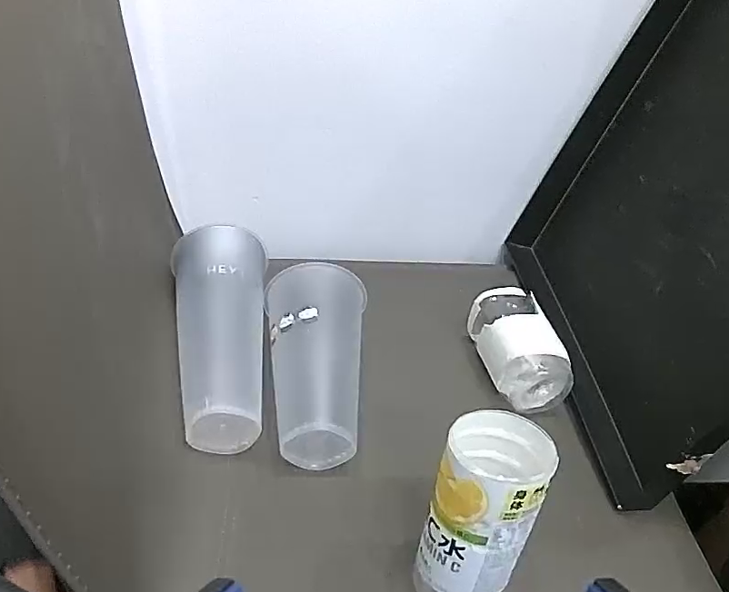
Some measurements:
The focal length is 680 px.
I need to know if the point at (592, 10) is closer than 10 inches to the camera. Answer yes or no.
Answer:
No.
What's the camera depth reading for the point at (273, 284)?
Answer:
About 21.9 inches.
Guess how far the point at (106, 273) is from the lens.
Answer:
About 16.1 inches.
How far back from the lens is the point at (519, 261)?
Answer:
About 28.0 inches.
Report the depth value at the point at (318, 251).
Answer:
About 28.7 inches.
